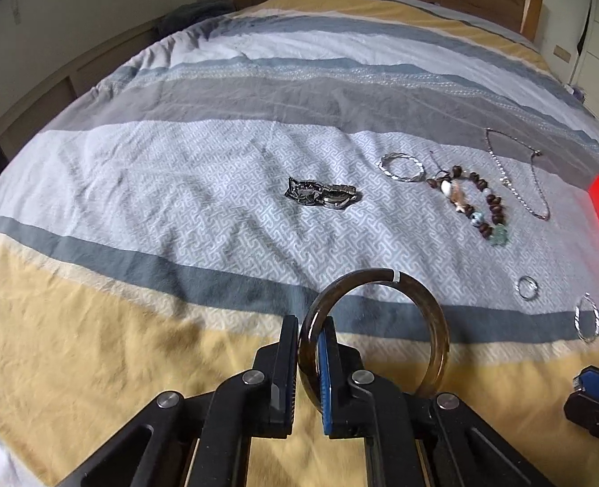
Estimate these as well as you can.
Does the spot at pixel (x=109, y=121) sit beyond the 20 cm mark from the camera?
yes

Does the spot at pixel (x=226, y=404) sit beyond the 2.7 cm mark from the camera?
yes

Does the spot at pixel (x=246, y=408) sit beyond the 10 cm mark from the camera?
no

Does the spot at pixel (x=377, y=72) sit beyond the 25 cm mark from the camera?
yes

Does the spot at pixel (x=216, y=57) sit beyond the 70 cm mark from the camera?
no

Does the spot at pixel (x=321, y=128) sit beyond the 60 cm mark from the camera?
no

